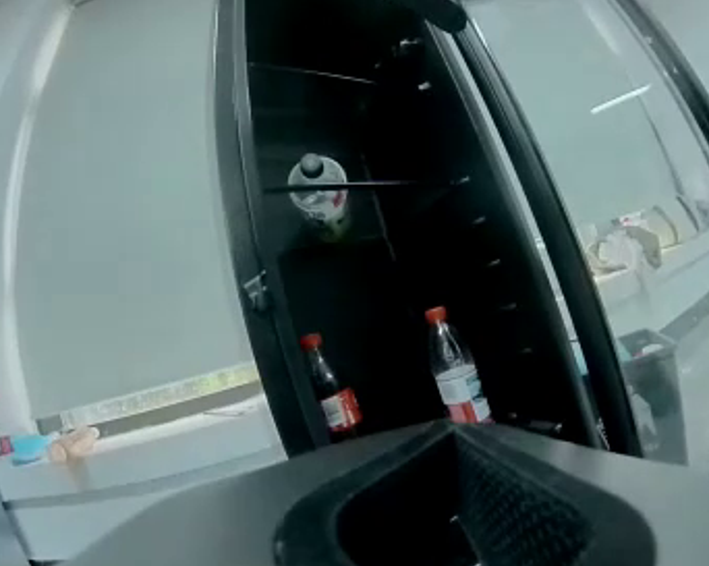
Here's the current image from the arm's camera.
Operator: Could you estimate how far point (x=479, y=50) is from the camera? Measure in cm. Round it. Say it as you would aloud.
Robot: Forty-two centimetres
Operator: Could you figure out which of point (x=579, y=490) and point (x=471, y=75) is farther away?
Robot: Point (x=471, y=75)
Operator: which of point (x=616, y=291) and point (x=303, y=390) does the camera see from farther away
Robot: Point (x=616, y=291)
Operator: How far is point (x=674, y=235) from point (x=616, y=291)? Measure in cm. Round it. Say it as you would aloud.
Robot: Seventeen centimetres
